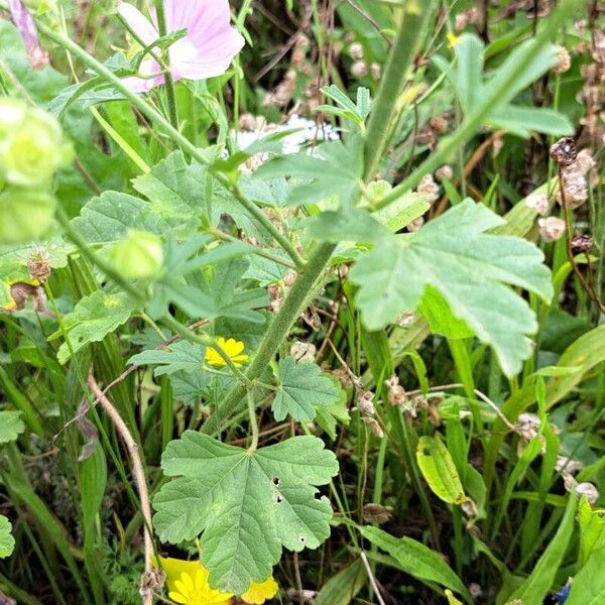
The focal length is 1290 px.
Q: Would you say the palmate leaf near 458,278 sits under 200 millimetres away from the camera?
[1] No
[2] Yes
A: 1
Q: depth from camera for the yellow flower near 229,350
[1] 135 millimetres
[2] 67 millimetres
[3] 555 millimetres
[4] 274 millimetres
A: 3
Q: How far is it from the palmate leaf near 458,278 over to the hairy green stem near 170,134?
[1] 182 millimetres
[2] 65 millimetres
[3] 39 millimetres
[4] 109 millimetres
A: 4
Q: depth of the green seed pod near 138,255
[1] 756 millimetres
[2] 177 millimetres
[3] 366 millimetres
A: 3
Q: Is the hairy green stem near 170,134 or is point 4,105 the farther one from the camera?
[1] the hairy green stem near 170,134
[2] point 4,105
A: 1
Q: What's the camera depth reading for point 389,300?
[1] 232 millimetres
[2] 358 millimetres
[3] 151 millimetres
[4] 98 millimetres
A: 2
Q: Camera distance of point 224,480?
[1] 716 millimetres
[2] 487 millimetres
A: 2
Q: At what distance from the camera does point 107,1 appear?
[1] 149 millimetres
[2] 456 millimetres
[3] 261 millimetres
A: 2
